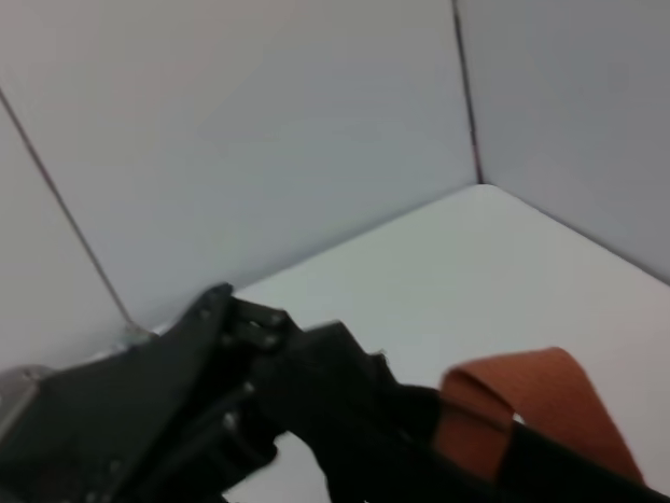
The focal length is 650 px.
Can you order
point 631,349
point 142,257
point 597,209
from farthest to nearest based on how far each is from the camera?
point 142,257 > point 597,209 > point 631,349

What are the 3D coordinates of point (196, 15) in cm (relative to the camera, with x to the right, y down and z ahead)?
(-11.5, -19.7, 54.9)

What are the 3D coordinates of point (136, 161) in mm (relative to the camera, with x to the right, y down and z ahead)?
(-177, -81, 587)

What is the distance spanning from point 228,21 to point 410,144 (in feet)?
0.761

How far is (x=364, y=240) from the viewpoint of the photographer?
666mm

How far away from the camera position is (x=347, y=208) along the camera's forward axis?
699 mm

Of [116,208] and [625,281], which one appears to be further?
[116,208]

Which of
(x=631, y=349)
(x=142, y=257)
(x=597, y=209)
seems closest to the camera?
(x=631, y=349)

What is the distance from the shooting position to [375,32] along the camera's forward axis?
2.020 feet

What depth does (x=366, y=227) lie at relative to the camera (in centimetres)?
70.9

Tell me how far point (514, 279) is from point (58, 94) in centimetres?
40.4

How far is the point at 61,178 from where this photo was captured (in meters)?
0.570

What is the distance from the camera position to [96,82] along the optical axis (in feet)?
1.786

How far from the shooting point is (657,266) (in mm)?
492

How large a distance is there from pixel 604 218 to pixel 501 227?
0.107 m

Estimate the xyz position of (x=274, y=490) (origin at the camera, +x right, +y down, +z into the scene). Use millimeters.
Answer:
(-42, 165, 451)

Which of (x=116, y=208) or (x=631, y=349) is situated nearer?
(x=631, y=349)

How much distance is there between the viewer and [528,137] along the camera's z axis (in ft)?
1.922

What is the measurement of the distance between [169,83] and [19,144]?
132mm

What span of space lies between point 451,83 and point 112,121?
0.334 meters

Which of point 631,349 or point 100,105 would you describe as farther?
point 100,105

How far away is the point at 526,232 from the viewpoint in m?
0.599

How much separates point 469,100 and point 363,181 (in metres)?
0.135
